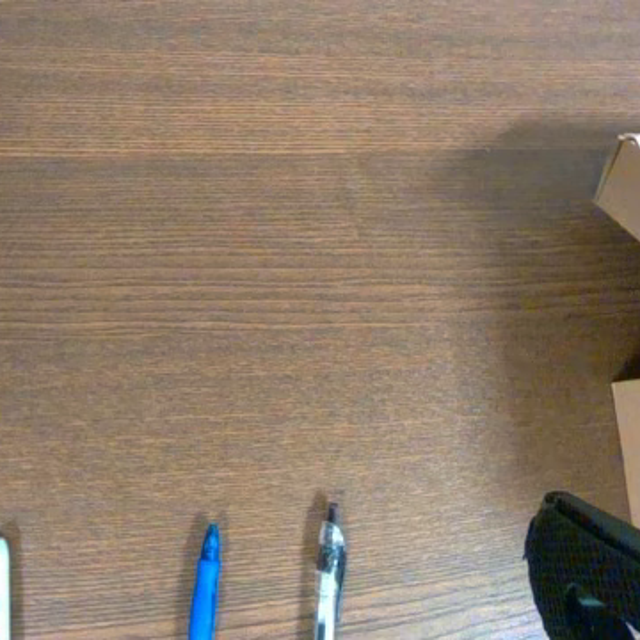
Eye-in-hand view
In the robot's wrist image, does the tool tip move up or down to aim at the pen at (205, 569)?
Down

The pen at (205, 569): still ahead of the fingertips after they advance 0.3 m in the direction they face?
Nope

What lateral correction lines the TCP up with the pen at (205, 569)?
Left: 0.026 m

